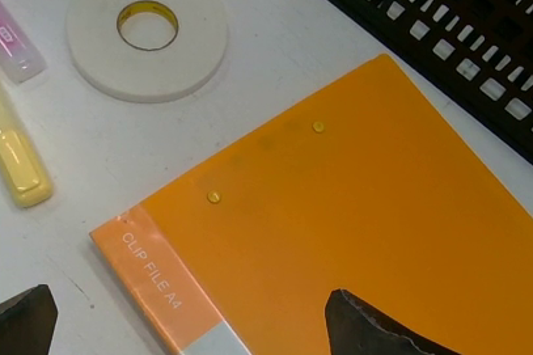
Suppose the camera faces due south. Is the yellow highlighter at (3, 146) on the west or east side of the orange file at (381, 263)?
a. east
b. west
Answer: a
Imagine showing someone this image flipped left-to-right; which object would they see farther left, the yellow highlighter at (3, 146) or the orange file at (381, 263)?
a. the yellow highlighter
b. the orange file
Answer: b
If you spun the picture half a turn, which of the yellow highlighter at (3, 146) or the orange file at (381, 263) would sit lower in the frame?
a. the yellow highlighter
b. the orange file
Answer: a
